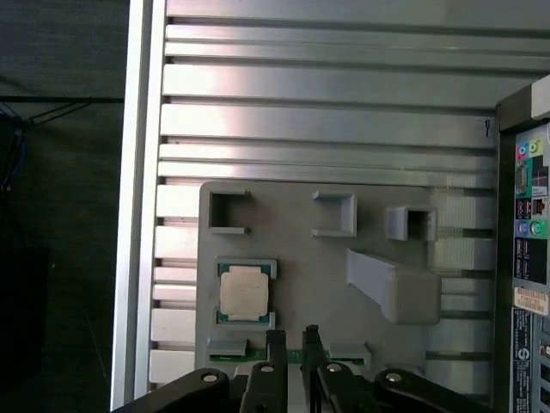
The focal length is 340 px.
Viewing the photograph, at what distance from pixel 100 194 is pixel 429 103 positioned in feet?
3.76

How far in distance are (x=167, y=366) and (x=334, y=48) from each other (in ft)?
1.15

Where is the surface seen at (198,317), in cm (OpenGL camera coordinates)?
(-7.1, -10.0, -32.0)

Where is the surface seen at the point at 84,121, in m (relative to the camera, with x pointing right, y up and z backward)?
(-0.669, 0.313, -1.200)

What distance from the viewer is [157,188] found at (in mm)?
332

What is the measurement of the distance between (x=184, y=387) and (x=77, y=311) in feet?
4.23

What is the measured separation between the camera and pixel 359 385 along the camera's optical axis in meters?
0.10

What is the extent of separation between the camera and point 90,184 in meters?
1.19

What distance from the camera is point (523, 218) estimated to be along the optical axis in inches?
11.82

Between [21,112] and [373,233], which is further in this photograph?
[21,112]

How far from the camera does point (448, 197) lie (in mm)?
330

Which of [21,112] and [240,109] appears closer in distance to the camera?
[240,109]

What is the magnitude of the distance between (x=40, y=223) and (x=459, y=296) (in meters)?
1.32

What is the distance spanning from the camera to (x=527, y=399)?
0.31 meters

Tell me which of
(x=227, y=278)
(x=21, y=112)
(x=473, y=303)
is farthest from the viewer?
(x=21, y=112)

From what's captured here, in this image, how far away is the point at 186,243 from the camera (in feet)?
1.08

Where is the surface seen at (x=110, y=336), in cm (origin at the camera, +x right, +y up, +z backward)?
(-56.2, -43.6, -116.6)

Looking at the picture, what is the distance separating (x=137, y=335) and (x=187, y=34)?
300 mm

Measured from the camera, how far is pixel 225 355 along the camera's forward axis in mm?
297

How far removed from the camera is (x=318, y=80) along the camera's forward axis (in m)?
0.33

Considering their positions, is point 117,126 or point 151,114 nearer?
point 151,114

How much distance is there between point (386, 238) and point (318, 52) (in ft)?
0.63

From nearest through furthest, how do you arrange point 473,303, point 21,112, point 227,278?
1. point 227,278
2. point 473,303
3. point 21,112
